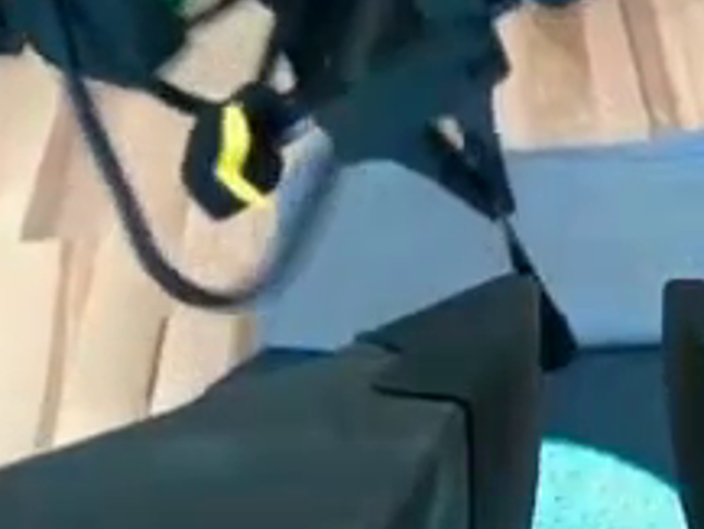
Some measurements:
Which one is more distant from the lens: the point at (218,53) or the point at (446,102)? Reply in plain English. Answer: The point at (218,53), by depth.
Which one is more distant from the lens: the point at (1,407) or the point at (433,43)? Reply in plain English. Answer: The point at (1,407), by depth.
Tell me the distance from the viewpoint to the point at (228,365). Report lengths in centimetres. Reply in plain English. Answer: Its depth is about 51.4 cm.
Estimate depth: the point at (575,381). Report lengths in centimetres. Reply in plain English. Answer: Roughly 46.9 cm.
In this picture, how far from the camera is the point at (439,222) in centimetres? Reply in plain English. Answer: Its depth is about 53.3 cm.
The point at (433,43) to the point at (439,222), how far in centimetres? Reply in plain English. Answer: Approximately 19.9 cm.
